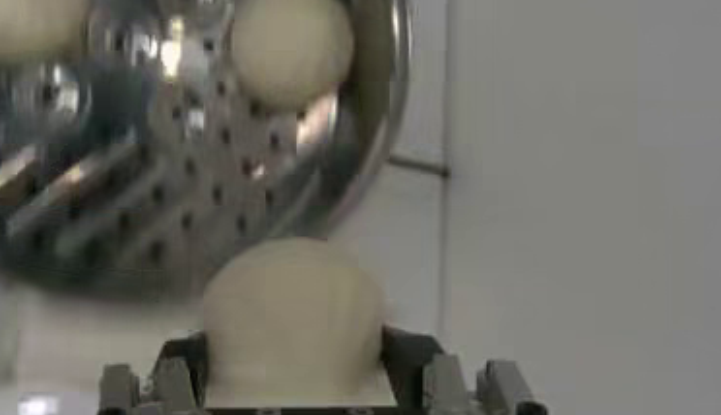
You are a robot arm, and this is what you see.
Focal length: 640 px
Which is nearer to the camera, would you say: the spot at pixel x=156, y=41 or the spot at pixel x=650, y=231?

the spot at pixel x=156, y=41

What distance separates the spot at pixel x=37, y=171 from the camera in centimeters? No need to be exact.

32 centimetres

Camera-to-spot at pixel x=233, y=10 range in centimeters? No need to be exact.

37 centimetres

